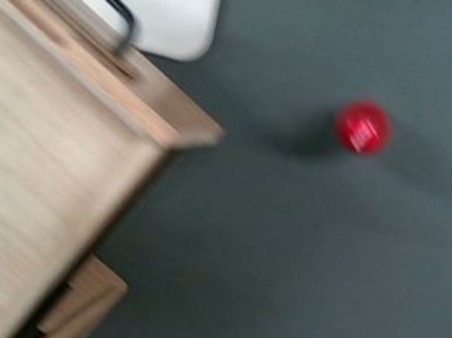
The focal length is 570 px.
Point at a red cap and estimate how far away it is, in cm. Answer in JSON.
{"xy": [362, 127], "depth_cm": 50.7}
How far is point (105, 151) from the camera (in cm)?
41.0
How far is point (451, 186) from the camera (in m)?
0.673
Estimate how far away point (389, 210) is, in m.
0.684
